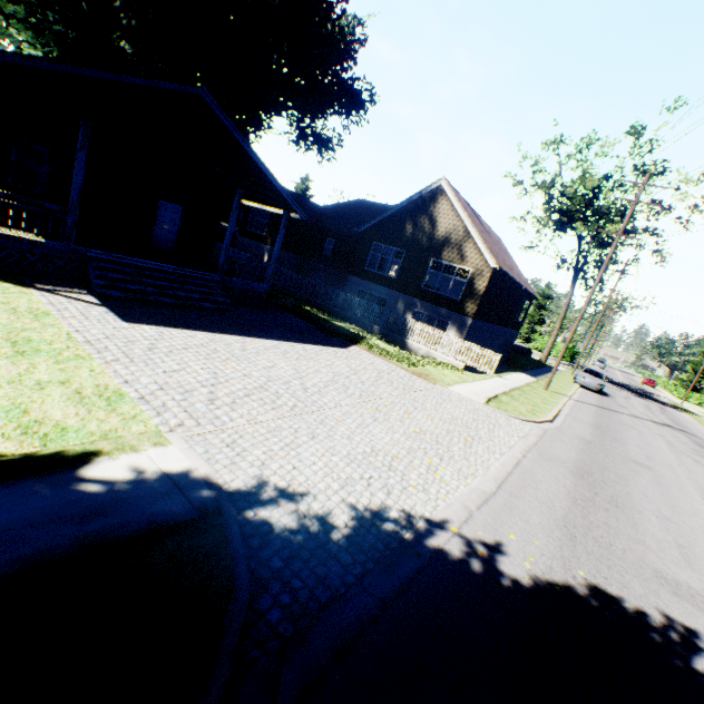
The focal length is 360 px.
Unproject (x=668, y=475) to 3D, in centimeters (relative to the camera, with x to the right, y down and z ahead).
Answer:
(1063, 412, 1199)

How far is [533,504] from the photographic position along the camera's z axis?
676 cm

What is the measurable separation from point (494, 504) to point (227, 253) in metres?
12.8

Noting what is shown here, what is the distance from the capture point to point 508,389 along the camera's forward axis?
16.9m

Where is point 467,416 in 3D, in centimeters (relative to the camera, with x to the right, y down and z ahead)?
(344, 190, 1064)

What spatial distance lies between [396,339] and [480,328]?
6.45 meters

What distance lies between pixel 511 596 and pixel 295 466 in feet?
10.5

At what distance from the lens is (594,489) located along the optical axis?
27.8ft

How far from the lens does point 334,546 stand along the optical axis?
4.11 meters

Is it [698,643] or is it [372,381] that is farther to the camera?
[372,381]

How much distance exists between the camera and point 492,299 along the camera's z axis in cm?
2409

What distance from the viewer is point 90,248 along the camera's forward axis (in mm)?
11364

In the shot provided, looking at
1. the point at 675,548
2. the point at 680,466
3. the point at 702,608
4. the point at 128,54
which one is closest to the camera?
the point at 702,608

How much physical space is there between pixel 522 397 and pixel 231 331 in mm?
12859

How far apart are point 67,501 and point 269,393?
4.36 metres

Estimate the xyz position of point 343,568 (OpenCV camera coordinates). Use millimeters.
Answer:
(-90, 2344, 3863)

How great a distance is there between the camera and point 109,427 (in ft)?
16.0

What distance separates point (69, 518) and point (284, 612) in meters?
2.16

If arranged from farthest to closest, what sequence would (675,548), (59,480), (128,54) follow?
(128,54) > (675,548) > (59,480)

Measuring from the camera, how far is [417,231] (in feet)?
80.4

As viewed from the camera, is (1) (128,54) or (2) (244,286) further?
(1) (128,54)

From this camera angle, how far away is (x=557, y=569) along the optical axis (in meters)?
5.08

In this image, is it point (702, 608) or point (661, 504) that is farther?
point (661, 504)
